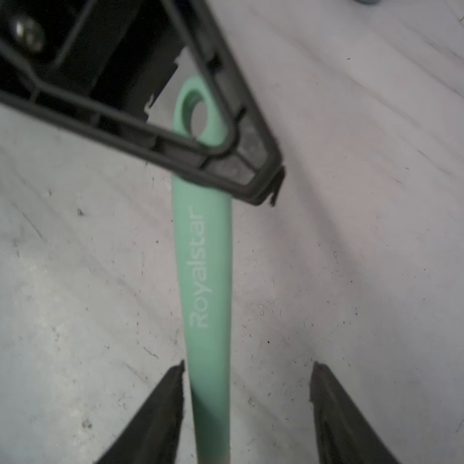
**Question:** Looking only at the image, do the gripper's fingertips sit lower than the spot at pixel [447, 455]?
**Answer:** No

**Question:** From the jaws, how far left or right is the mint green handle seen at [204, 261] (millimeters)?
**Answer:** Left: 13 millimeters

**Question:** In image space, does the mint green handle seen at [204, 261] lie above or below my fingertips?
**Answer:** Above

